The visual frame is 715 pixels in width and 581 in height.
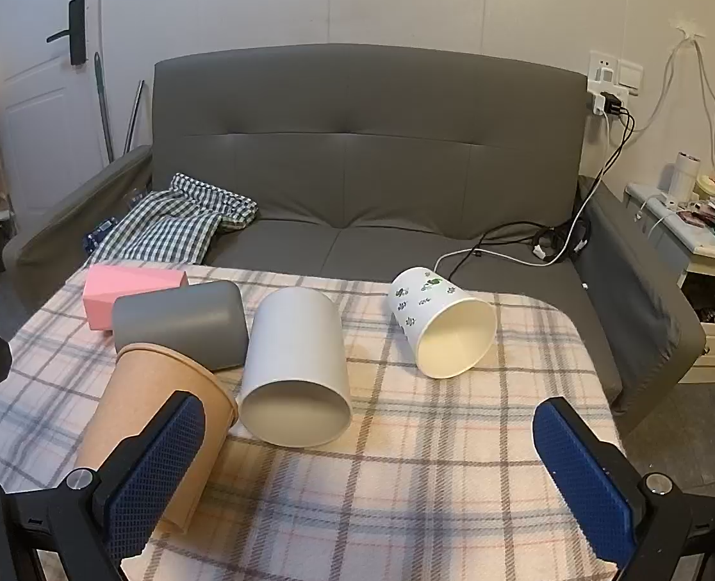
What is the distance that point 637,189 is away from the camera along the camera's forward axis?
0.900 meters

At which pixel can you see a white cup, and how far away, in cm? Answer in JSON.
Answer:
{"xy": [298, 364], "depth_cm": 22.5}

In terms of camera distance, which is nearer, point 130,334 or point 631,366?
point 130,334

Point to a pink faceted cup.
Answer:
[126,286]

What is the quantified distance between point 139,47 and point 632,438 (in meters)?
1.748

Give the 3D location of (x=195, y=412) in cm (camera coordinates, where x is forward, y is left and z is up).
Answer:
(10.0, 4.5, -3.4)

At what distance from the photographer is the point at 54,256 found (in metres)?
0.720

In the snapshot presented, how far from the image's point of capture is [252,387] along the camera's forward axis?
221 mm

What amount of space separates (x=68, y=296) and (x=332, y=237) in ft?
2.054

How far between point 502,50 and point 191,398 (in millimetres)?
1027

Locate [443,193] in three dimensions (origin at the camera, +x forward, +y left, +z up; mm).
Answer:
(904, -204, 229)

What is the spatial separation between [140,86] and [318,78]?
2.023ft

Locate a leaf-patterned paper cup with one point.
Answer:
(441,323)

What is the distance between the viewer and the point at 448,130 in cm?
83.8

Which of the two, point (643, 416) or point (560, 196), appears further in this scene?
point (560, 196)

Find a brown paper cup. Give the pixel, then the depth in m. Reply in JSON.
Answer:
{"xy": [138, 391], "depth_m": 0.184}

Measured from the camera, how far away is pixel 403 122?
2.784 feet

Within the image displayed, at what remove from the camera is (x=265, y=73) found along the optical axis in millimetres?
850

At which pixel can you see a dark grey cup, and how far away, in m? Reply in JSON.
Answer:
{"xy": [178, 323], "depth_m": 0.266}

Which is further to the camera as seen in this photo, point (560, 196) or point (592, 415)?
point (560, 196)

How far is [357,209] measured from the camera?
0.954m

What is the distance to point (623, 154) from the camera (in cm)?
88.7
